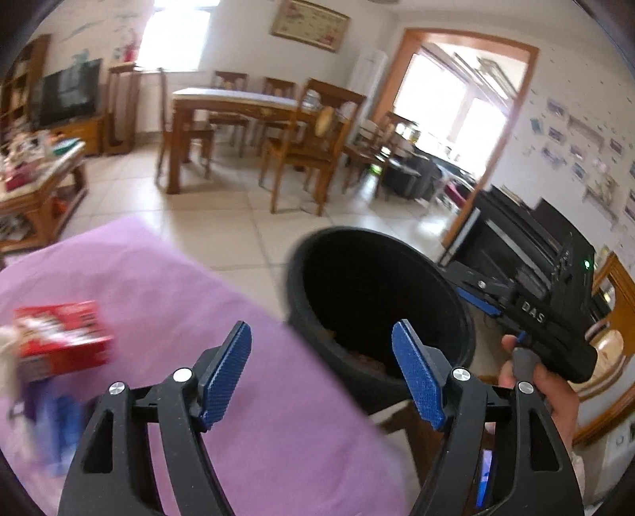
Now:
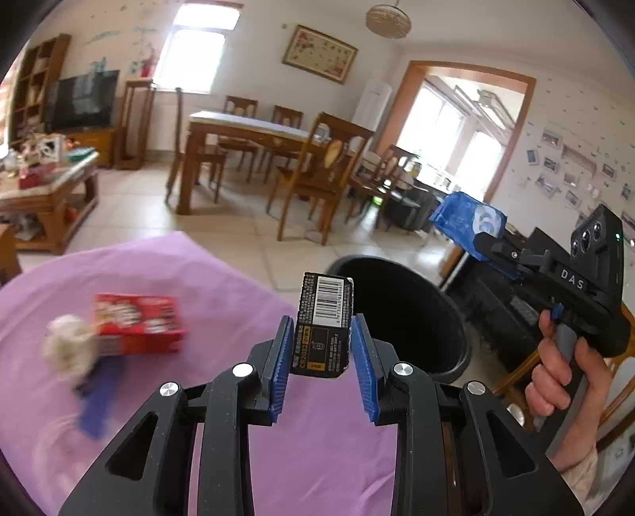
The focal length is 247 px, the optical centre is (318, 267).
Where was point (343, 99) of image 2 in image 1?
[336, 67]
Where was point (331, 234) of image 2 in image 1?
[327, 204]
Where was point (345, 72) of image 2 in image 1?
[338, 40]
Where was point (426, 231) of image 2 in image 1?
[427, 199]
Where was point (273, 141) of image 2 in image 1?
[261, 112]
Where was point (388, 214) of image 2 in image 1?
[387, 182]
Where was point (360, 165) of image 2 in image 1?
[356, 133]
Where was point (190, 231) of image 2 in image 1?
[179, 211]
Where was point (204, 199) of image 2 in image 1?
[195, 176]
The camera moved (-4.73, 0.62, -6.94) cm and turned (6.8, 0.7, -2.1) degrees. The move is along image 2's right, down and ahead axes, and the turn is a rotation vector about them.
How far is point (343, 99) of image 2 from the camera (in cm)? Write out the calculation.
Same point in image 1: (336, 67)
Lens distortion: too large to triangulate
Estimated depth ~ 299.6 cm
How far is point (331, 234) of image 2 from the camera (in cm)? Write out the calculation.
Same point in image 1: (327, 204)
Lens distortion: small
Corrected for the turn = (327, 204) rotated by (-6.8, -0.7, 2.1) degrees = (326, 235)
Shift in x = 326 - 331 = -5 px, too small to triangulate
Estimated depth ~ 228.1 cm
